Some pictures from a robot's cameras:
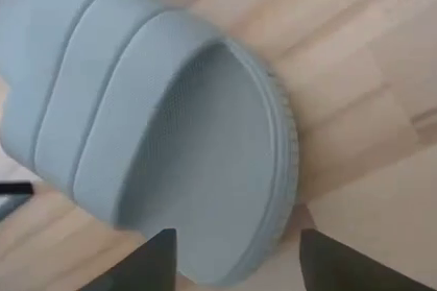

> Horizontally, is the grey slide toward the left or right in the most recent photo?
Left.
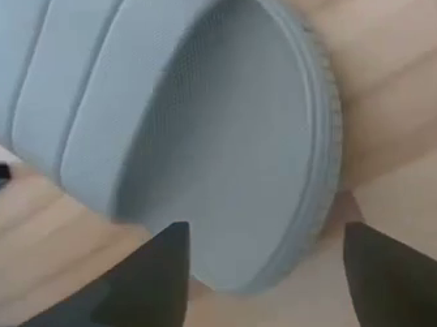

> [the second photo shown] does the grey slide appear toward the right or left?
Left.
